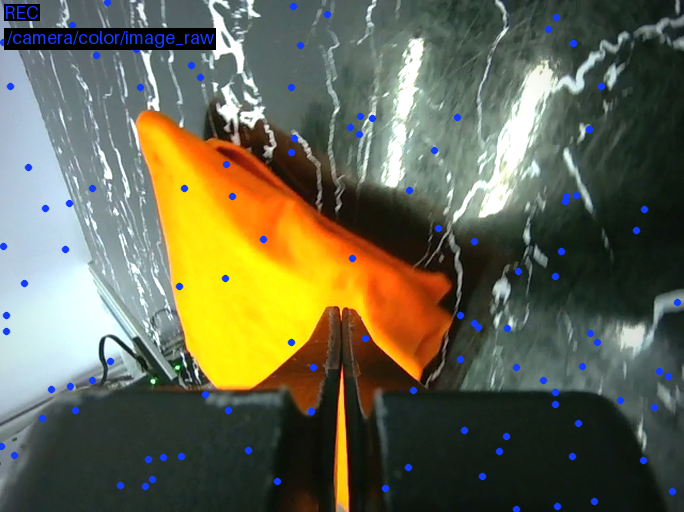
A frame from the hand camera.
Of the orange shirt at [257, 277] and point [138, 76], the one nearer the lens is the orange shirt at [257, 277].
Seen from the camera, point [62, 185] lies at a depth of 68 cm.
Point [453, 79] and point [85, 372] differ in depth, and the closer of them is point [453, 79].
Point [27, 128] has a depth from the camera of 61 cm.
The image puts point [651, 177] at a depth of 10 cm.
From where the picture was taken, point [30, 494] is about 3 cm away.
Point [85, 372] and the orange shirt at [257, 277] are 95 cm apart.
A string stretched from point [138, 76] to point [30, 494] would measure 32 cm.
